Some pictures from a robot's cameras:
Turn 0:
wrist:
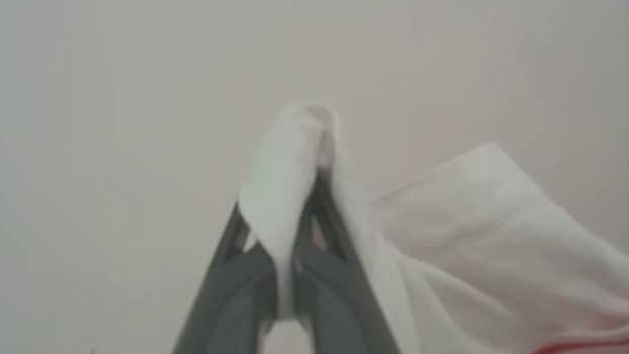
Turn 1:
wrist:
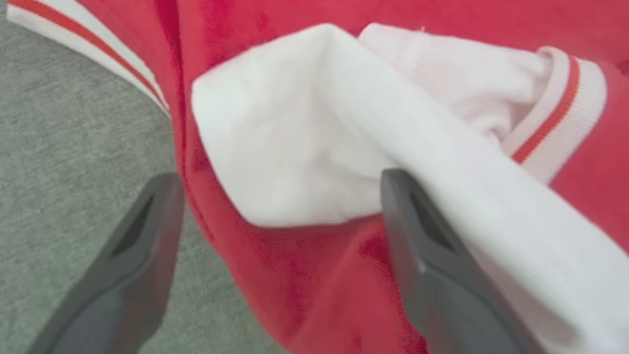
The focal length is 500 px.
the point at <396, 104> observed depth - 10.2 centimetres
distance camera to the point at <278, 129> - 11.6 centimetres
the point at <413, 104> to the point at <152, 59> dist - 7.8 centimetres
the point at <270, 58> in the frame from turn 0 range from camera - 30.9 centimetres
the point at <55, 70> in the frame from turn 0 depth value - 29.4 centimetres
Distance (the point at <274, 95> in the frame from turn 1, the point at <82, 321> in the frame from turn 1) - 6.3 centimetres
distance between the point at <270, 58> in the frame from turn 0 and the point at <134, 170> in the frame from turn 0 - 10.8 centimetres
